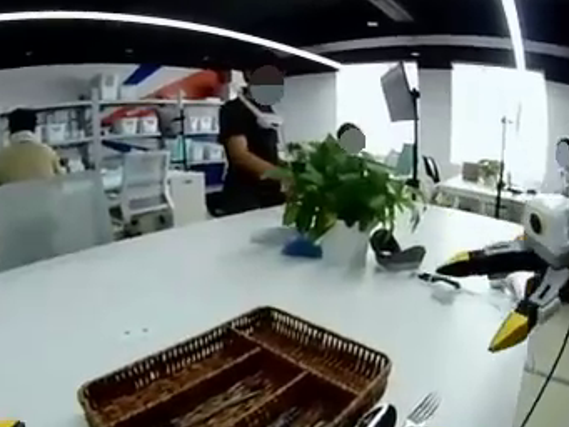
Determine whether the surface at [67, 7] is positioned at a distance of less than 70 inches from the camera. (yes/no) no
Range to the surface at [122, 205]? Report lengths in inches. around 108.3 inches
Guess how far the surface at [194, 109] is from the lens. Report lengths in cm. around 527.9 centimetres
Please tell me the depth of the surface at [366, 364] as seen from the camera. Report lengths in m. around 0.471 metres
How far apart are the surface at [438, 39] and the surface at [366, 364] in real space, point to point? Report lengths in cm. around 520.8 centimetres
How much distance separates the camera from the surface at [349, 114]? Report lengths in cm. around 567.4 centimetres
